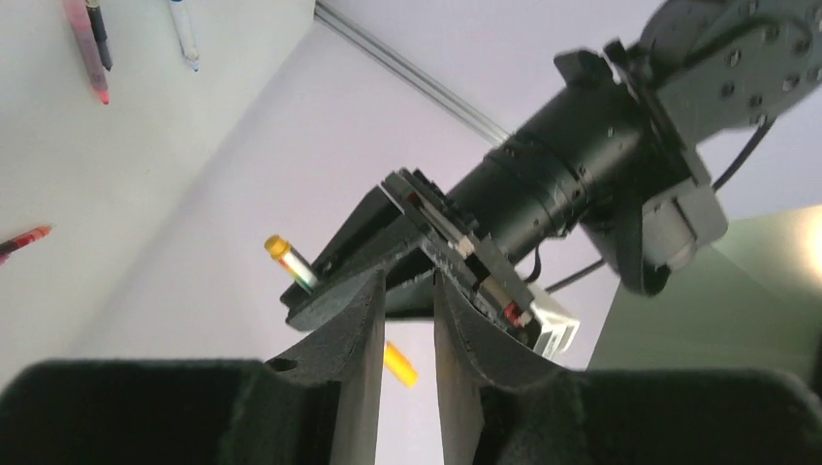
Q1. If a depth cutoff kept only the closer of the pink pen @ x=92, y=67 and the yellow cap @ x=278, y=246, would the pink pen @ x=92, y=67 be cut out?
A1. Yes.

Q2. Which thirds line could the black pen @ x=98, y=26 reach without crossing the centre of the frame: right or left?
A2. Left.

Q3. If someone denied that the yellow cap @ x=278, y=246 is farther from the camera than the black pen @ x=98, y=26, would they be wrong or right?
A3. Right.

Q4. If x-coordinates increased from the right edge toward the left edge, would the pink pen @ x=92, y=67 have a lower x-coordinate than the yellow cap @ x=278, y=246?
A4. No.

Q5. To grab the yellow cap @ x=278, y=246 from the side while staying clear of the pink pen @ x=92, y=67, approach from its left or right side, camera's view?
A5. Right.

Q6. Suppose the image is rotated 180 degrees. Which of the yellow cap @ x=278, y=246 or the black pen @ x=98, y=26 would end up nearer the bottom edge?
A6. The black pen.

